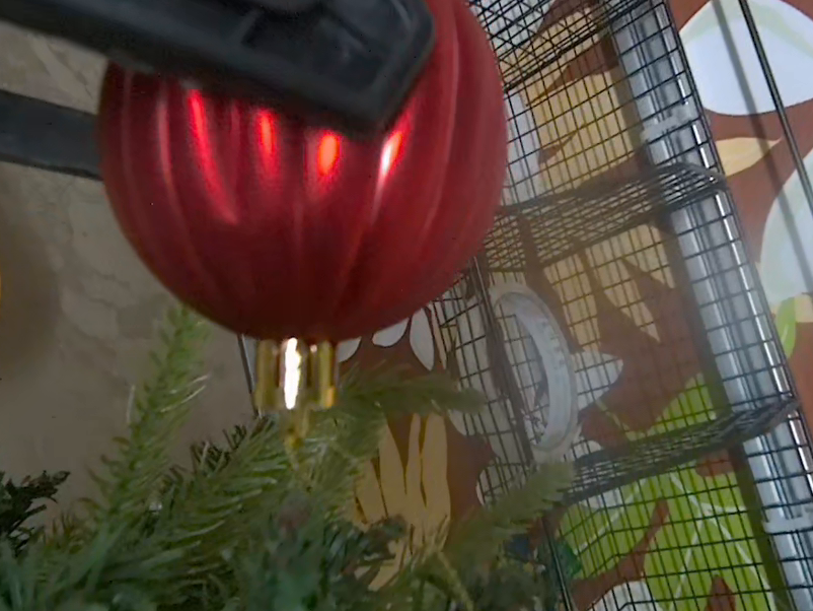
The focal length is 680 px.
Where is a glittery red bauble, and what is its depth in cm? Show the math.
Location: (305, 230)
Endpoints: (136, 248), (500, 84)
Apparent span = √((500 - 136)² + (248 - 84)²) = 399 px
True span ≈ 5.1 cm
Depth = focal length · true span / apparent span = 680 · 5.1 / 399 = 8.7 cm
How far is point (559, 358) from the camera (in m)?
0.399
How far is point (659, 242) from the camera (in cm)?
41.0
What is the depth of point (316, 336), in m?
0.092
